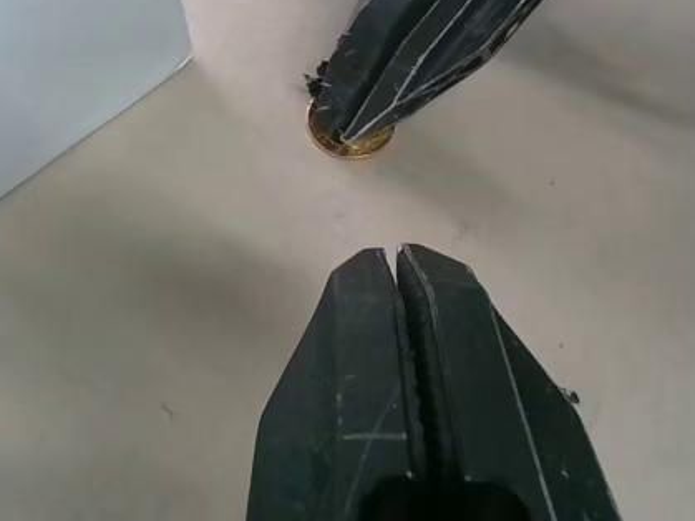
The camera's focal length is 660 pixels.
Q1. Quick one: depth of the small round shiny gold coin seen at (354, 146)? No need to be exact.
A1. Roughly 0.16 metres.

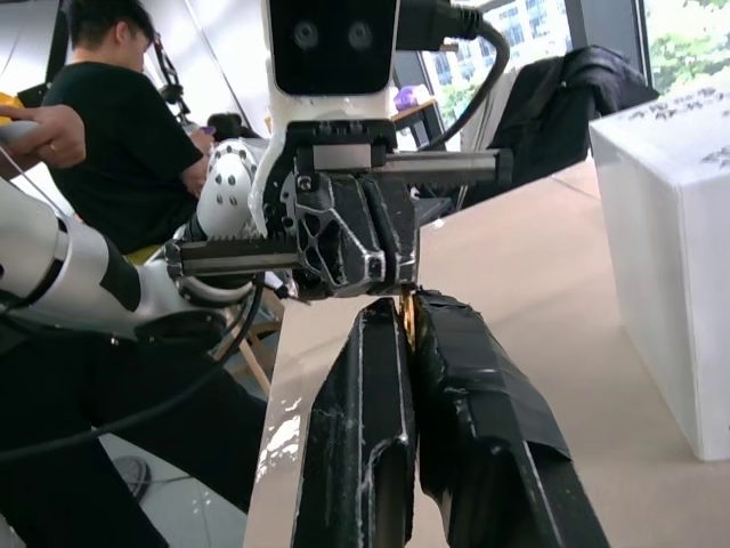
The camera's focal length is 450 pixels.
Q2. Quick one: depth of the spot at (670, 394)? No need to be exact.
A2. Roughly 0.22 metres.

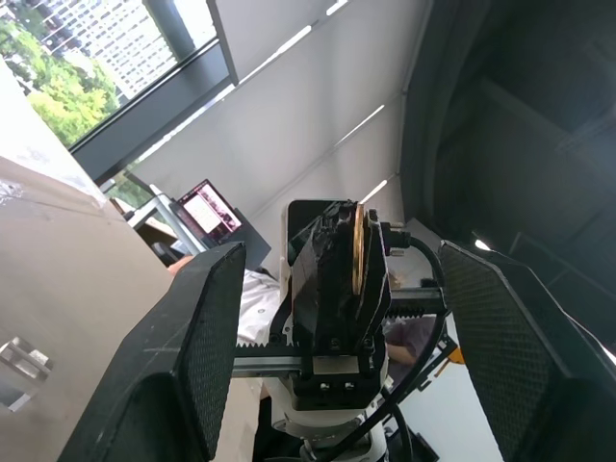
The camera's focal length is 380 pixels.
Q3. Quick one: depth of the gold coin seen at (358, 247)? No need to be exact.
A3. Roughly 0.11 metres.

